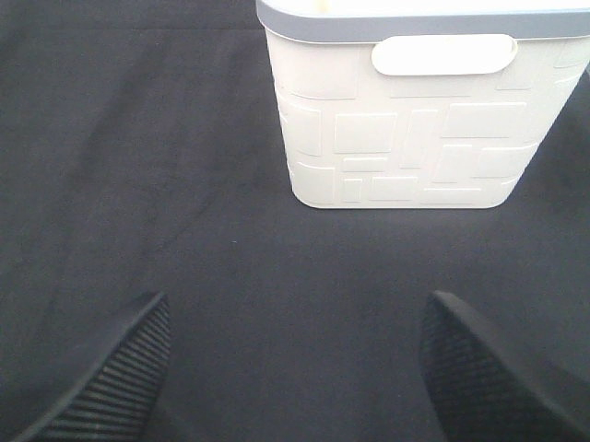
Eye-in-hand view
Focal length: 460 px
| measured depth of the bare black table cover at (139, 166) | 21.1in. |
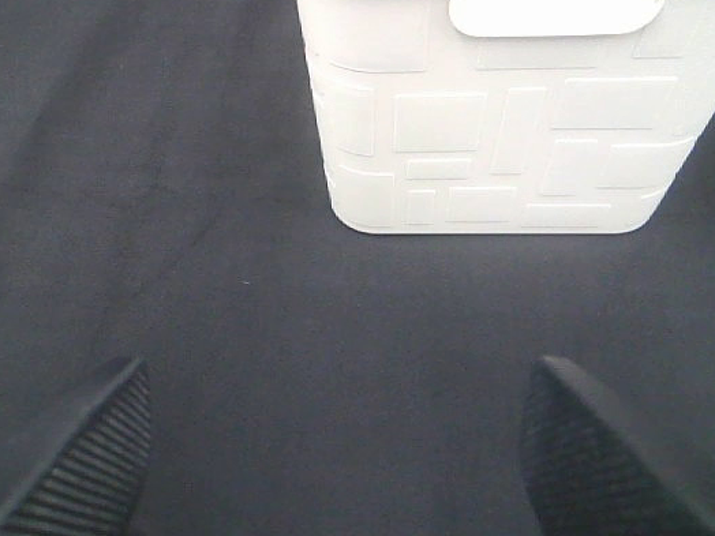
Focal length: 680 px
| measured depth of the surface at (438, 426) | 15.6in. |
